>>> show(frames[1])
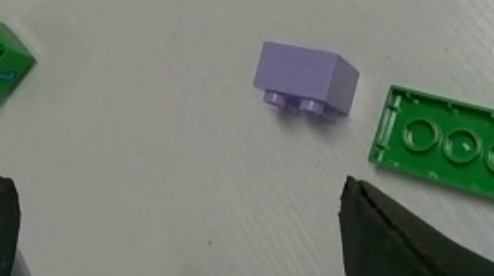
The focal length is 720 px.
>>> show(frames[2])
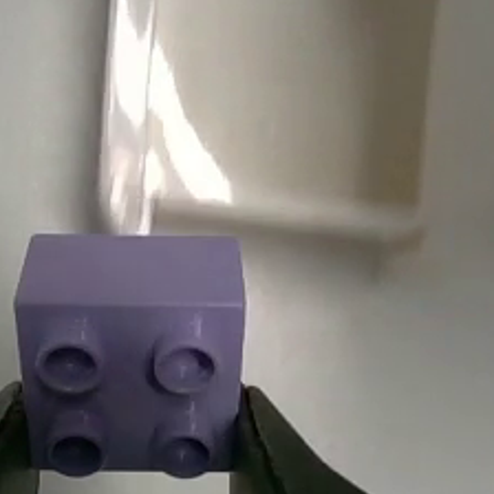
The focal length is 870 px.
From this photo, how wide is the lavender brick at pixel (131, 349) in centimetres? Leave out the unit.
3.1
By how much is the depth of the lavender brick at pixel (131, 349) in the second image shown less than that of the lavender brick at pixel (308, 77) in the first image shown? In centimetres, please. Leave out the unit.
15.5
